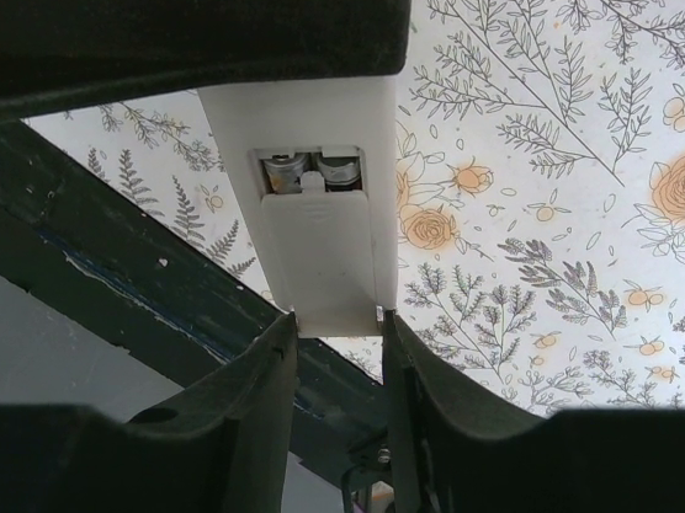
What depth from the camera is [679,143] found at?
24.0cm

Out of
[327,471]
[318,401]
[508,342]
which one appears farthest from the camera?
[327,471]

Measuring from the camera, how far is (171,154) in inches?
10.60

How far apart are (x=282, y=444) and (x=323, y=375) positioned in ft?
0.82

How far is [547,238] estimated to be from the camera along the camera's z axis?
0.28 meters

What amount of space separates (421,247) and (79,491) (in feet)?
0.86

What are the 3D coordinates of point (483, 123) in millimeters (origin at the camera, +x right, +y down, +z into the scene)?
(71, -67, 244)

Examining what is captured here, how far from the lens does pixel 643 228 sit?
26.8 cm

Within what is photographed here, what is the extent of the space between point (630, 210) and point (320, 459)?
31.7 cm

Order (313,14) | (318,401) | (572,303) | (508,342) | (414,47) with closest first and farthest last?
(313,14), (414,47), (572,303), (508,342), (318,401)

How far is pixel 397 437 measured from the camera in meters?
0.11

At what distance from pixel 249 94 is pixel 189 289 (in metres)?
0.26

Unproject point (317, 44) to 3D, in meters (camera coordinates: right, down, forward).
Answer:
(-0.004, -0.031, 0.070)

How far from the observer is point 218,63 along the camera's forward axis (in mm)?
71

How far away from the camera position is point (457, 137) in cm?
24.9

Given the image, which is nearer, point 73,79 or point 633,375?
point 73,79

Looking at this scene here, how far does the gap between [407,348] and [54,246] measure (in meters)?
0.29

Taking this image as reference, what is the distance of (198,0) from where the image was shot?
0.07 m

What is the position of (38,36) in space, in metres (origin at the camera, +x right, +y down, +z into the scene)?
(-0.043, -0.031, 0.068)

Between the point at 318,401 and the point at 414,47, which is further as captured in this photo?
the point at 318,401

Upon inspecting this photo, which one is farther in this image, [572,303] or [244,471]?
[572,303]

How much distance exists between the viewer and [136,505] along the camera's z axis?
4.5cm
